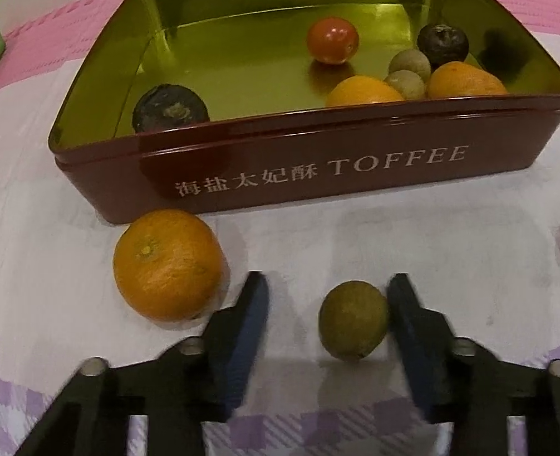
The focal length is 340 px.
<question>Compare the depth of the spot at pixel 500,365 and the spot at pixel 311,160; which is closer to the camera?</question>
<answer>Should be the spot at pixel 500,365.</answer>
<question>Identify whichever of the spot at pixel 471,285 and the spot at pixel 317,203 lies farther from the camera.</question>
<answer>The spot at pixel 317,203, by depth.</answer>
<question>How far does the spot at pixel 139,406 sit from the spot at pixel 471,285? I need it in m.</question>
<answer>Just about 0.122 m.</answer>
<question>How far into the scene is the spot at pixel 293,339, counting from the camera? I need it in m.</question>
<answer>That's 0.119 m.</answer>
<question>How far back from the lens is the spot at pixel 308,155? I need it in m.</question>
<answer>0.119 m from the camera.</answer>
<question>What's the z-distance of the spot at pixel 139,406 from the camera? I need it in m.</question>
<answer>That's 0.072 m.</answer>
